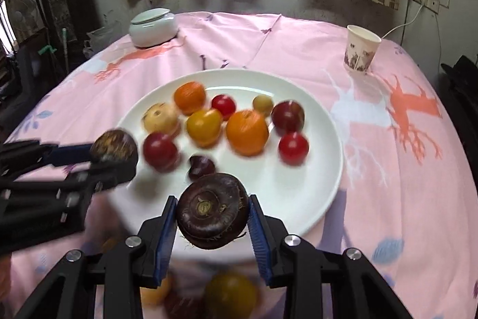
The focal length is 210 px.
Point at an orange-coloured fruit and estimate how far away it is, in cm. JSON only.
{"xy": [247, 133], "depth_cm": 20.5}
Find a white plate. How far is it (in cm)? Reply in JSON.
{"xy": [297, 195], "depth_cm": 18.4}
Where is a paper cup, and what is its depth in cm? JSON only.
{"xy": [362, 46], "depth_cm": 27.1}
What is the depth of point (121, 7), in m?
1.156
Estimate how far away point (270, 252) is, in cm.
7.1
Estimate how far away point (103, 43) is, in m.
0.957
